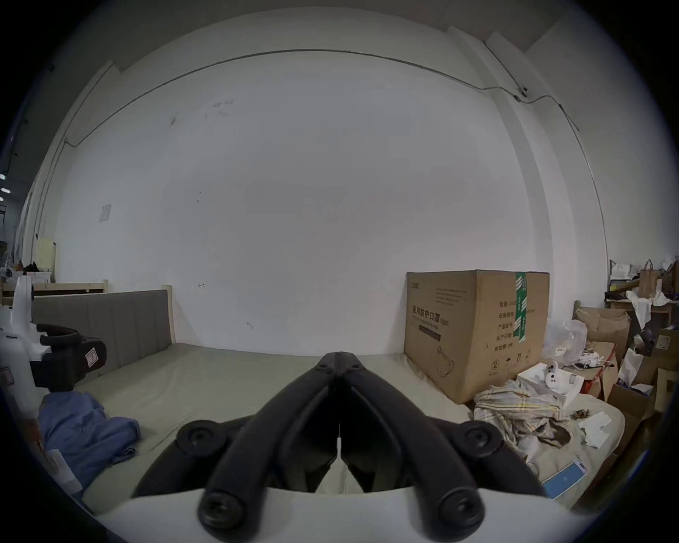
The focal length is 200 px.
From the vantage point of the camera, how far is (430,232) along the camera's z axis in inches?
46.35

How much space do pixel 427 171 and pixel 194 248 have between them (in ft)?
5.289

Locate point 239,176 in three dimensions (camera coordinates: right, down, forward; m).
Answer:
(-0.639, -0.610, 1.086)

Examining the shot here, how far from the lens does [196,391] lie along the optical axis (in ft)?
1.799

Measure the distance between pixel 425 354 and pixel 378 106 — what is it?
168.5 centimetres

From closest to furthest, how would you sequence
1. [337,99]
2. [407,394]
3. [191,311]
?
1. [407,394]
2. [191,311]
3. [337,99]

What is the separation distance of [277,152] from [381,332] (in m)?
1.305

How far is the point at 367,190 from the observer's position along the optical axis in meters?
1.154

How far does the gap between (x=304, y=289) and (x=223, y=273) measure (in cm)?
50.0

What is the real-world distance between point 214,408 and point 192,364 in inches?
16.44

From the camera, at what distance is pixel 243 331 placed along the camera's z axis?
1.069m

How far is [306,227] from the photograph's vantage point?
1122 millimetres

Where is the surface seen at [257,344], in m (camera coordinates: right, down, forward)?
(-0.480, 0.430, 1.074)

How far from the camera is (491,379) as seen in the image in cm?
54.6

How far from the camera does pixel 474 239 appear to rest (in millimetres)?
1194

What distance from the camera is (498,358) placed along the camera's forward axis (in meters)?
0.552

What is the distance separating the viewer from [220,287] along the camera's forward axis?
1.063m

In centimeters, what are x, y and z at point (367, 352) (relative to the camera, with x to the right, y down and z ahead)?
(16.9, 48.2, 113.5)

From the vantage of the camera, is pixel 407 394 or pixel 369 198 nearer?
pixel 407 394

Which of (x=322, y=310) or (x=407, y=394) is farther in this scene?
(x=322, y=310)

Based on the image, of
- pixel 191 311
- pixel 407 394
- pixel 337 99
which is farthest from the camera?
pixel 337 99

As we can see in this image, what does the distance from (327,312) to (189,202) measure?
1170 mm
